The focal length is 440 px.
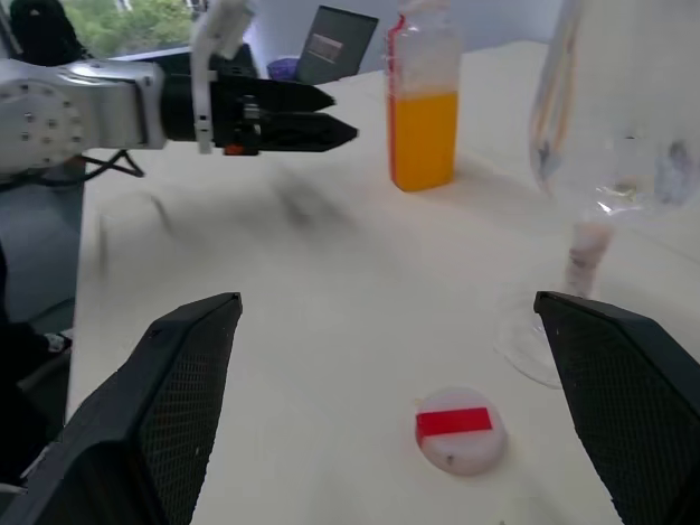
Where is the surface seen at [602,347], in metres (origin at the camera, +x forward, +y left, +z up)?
(0.079, -0.045, -0.015)

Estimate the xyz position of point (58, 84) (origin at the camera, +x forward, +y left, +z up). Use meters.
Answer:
(0.303, 0.204, 0.125)

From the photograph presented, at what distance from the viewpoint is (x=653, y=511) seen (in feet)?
0.214

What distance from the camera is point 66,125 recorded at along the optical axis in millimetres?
314

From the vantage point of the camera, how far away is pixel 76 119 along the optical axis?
0.317 m

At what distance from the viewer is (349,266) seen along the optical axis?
12.72 inches

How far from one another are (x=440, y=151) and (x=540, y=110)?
23.5 centimetres

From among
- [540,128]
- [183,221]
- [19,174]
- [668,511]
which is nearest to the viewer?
[668,511]

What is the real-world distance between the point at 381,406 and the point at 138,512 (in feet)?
0.575

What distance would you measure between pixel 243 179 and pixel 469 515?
1.244 feet

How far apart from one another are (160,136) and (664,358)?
0.365 meters

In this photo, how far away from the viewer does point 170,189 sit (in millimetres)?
461

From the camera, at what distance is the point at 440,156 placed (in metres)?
0.406

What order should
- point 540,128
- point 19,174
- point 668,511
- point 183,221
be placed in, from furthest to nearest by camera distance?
point 183,221 > point 19,174 > point 540,128 > point 668,511

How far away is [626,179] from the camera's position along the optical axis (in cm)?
17.2

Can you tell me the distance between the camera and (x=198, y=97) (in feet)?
1.076

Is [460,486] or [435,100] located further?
[435,100]

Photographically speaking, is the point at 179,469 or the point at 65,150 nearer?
the point at 179,469

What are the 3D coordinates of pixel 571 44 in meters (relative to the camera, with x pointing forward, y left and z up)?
(0.152, -0.077, 0.075)

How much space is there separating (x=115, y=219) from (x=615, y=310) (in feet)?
1.432

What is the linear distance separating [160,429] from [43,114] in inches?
13.06

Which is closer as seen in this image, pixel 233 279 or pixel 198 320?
pixel 198 320

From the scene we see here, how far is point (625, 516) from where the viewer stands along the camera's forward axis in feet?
0.234
